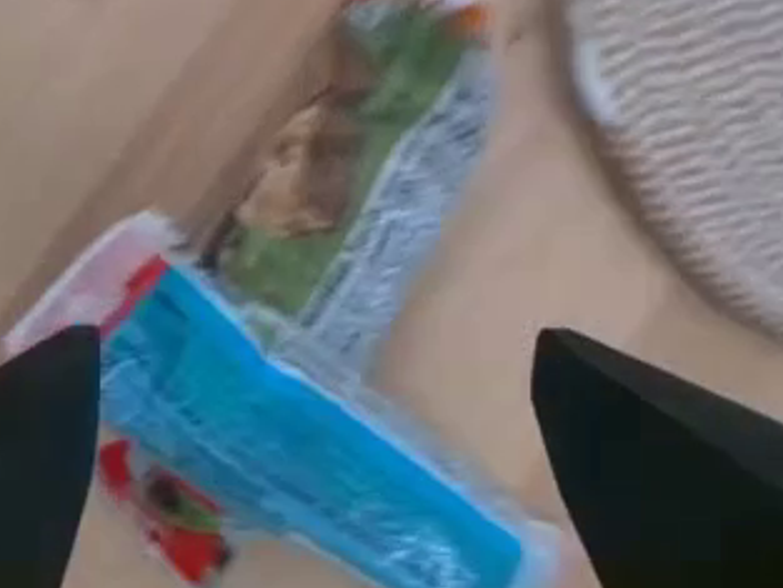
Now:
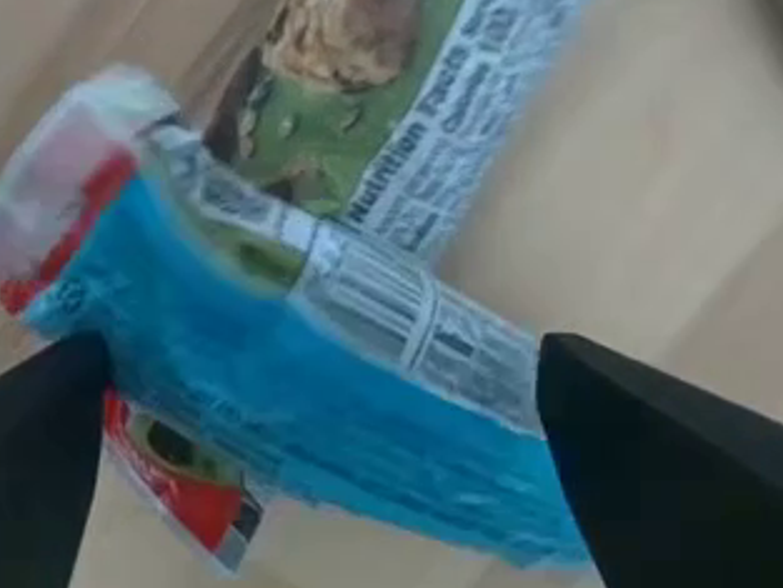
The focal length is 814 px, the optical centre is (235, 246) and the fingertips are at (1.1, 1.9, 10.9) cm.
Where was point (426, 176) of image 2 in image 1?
[355, 298]
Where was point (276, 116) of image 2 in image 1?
[246, 253]
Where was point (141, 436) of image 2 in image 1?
[142, 491]
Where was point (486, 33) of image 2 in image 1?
[396, 197]
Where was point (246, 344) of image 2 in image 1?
[239, 387]
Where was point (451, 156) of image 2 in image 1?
[373, 283]
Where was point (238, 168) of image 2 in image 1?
[225, 281]
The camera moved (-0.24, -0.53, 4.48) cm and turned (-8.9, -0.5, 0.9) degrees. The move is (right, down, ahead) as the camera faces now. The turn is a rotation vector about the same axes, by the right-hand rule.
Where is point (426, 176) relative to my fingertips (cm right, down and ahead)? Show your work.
Same point in image 1: (355, 298)
Lens distortion: small
With the camera's turn undone = (355, 298) rotated by (8.9, 0.5, -0.9) degrees = (362, 169)
Disparity in x = 362 - 426 = -64 px
Pixels from centre = 362 - 235 = 127 px
Depth = (focal length * move right - pixels from centre * move ahead) / disparity = (814 * (-0.24) - 127 * 4.48) / (-64) = (-195.36 - 568.96) / (-64) = -764.32 / (-64) = 11.9 cm
Right of the camera = (x - centre x) * depth / focal length = (426 - 235) * 11.9 / 814 = 2.8 cm
Down from the camera = (y - centre y) * depth / focal length = (176 - 246) * 11.9 / 814 = -1.0 cm
Offset = (right, down, depth) - fingertips = (2.8, -1.0, 11.9) - (1.1, 1.9, 10.9) = (1.7, -2.9, 1.0) cm
Is that point where the fingertips would close? no
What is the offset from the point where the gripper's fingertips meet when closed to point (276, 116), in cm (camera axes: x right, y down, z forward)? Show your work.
Same point in image 1: (246, 253)
Lens distortion: small
With the camera's turn undone = (246, 253) rotated by (8.9, 0.5, -0.9) degrees = (252, 125)
Disparity in x = 252 - 276 = -24 px
Pixels from centre = 252 - 235 = 17 px
Depth = (focal length * move right - pixels from centre * move ahead) / disparity = (814 * (-0.24) - 17 * 4.48) / (-24) = (-195.36 - 76.16) / (-24) = -271.52 / (-24) = 11.3 cm
Right of the camera = (x - centre x) * depth / focal length = (276 - 235) * 11.3 / 814 = 0.6 cm
Down from the camera = (y - centre y) * depth / focal length = (116 - 246) * 11.3 / 814 = -1.8 cm
Offset = (right, down, depth) - fingertips = (0.6, -1.8, 11.3) - (1.1, 1.9, 10.9) = (-0.5, -3.7, 0.4) cm
Is that point where the fingertips would close? no
